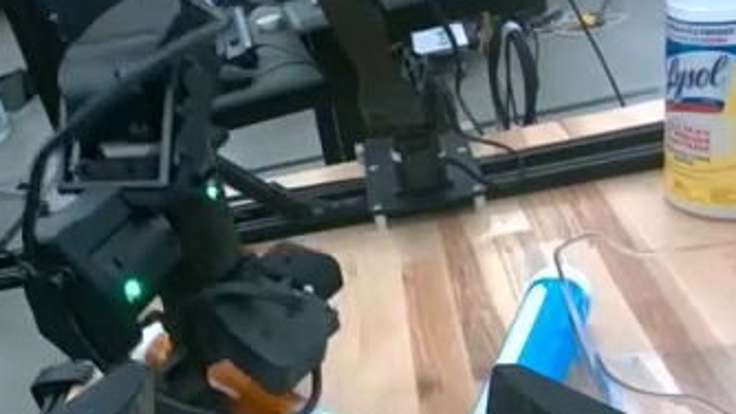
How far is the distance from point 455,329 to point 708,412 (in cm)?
19.6

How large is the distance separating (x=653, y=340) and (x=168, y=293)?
14.63 inches

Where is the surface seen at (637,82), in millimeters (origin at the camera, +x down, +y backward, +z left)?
(-525, -3326, -1136)

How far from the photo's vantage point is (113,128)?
0.36 meters

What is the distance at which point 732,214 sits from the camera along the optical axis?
2.264 ft

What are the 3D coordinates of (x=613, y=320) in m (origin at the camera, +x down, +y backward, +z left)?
(0.092, -0.599, -0.192)

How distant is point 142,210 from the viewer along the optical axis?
35.0 cm

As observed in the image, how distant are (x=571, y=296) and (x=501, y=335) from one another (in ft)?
0.23

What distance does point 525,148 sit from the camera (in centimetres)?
89.2

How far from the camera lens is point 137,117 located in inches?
13.78

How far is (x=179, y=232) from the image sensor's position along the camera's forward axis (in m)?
0.38

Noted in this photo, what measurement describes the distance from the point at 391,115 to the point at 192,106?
1.364ft

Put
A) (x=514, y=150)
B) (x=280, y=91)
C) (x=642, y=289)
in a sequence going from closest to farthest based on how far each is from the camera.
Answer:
(x=642, y=289) → (x=514, y=150) → (x=280, y=91)

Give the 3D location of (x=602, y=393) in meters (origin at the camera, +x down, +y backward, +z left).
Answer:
(0.133, -0.526, -0.163)

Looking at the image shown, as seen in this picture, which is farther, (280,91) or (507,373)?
(280,91)

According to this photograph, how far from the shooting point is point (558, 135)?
91.7cm

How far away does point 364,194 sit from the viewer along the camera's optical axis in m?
0.85

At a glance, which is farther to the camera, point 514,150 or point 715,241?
point 514,150

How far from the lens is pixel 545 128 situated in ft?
3.09

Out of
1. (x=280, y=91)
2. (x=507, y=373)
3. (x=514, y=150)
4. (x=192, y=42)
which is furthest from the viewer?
(x=280, y=91)

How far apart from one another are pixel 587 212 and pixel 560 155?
0.376 feet

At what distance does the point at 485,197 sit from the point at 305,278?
1.259 feet

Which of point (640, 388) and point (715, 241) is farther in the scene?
point (715, 241)
